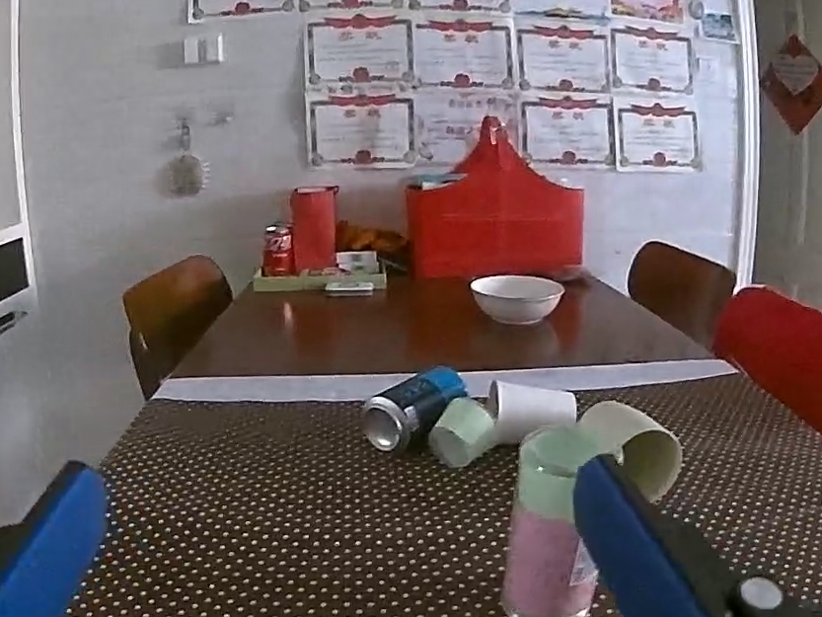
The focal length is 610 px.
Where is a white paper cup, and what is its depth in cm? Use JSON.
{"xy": [519, 410], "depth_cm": 60.4}
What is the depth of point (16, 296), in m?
1.573
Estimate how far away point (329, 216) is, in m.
1.472
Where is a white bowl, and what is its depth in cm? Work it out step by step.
Position in the image: (525, 302)
Opposite edges: (476, 300), (559, 300)
Span in pixels = 559 − 476 = 83 px
Real span ≈ 15.0 cm
Depth = focal length × real span / span in pixels = 610 × 15.0 / 83 = 110.2 cm
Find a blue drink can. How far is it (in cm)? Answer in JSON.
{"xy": [399, 414], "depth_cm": 61.1}
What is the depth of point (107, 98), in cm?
155.2
